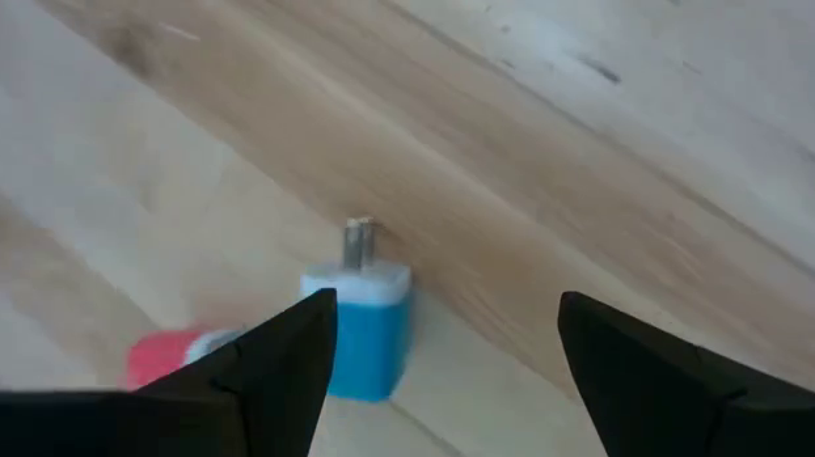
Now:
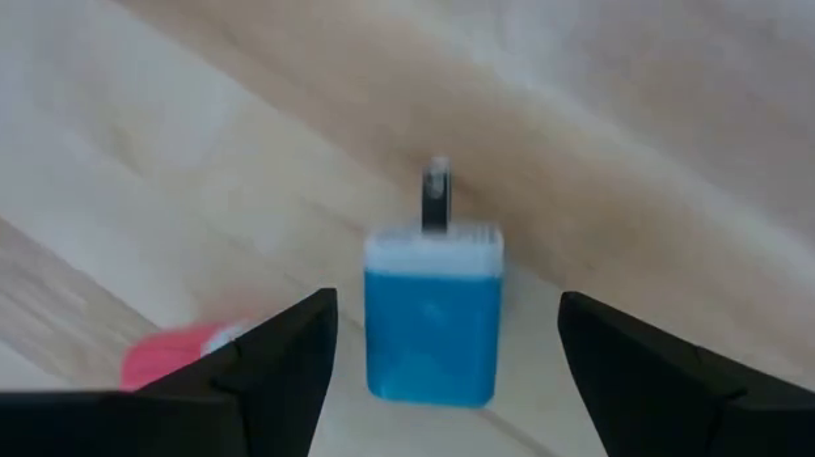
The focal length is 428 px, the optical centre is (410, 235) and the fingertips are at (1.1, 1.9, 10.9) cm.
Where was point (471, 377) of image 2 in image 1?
[373, 376]
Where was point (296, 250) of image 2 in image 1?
[262, 273]
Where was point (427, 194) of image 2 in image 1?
[347, 242]
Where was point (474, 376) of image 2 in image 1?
[375, 375]
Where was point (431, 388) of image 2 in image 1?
[344, 383]
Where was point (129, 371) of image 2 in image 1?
[132, 366]
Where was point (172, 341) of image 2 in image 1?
[168, 340]
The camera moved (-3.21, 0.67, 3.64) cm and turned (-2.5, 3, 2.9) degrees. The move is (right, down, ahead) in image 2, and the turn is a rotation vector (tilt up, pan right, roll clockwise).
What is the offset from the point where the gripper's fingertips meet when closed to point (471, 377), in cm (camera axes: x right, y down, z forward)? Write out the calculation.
Same point in image 1: (373, 376)
Lens distortion: small
Without the rotation = (373, 376) rotated by (2.5, -3, -2.9) degrees = (358, 359)
Parallax in x = 358 − 471 = -113 px
Pixels from centre = 358 − 410 = -52 px
Depth = (focal length × move right − pixels from centre × move ahead) ÷ parallax = (428 × (-3.21) − (-52) × 3.64) ÷ (-113) = (-1373.88 − (-189.28)) ÷ (-113) = -1184.6 ÷ (-113) = 10.5 cm
Right of the camera = (x − centre x) × depth ÷ focal length = (471 − 410) × 10.5 ÷ 428 = 1.5 cm
Down from the camera = (y − centre y) × depth ÷ focal length = (377 − 235) × 10.5 ÷ 428 = 3.5 cm
Offset = (right, down, depth) − fingertips = (1.5, 3.5, 10.5) − (1.1, 1.9, 10.9) = (0.4, 1.6, -0.4) cm
Would closing now pinch that exact spot? maybe
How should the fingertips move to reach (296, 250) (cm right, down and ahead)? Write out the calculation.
Same point in image 1: (262, 273)
Lens distortion: small
Without the rotation = (262, 273) rotated by (2.5, -3, -2.9) degrees = (239, 263)
Parallax in x = 239 − 296 = -57 px
Pixels from centre = 239 − 410 = -171 px
Depth = (focal length × move right − pixels from centre × move ahead) ÷ parallax = (428 × (-3.21) − (-171) × 3.64) ÷ (-57) = (-1373.88 − (-622.44)) ÷ (-57) = -751.44 ÷ (-57) = 13.2 cm
Right of the camera = (x − centre x) × depth ÷ focal length = (296 − 410) × 13.2 ÷ 428 = -3.5 cm
Down from the camera = (y − centre y) × depth ÷ focal length = (250 − 235) × 13.2 ÷ 428 = 0.5 cm
Offset = (right, down, depth) − fingertips = (-3.5, 0.5, 13.2) − (1.1, 1.9, 10.9) = (-4.6, -1.4, 2.3) cm
Would closing now pinch that exact spot? no
